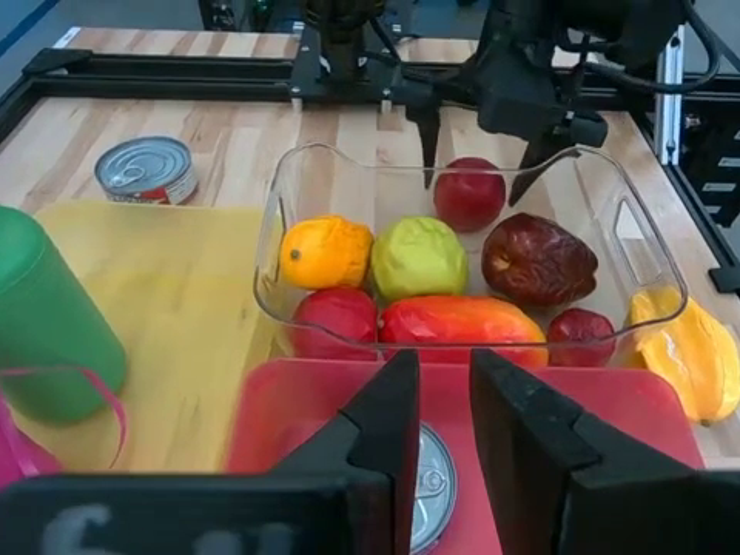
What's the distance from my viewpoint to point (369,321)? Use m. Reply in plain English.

About 0.331 meters from the camera.

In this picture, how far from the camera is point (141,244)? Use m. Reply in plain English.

About 0.421 meters.

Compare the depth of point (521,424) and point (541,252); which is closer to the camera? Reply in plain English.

Point (521,424) sits closer.

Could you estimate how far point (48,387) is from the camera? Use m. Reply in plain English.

Looks like 0.309 meters.

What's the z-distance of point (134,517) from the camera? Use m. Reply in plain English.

I'd say 0.037 meters.

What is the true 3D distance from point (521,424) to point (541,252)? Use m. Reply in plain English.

It comes to 0.312 meters.

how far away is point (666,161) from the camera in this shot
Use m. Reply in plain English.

Looks like 0.535 meters.

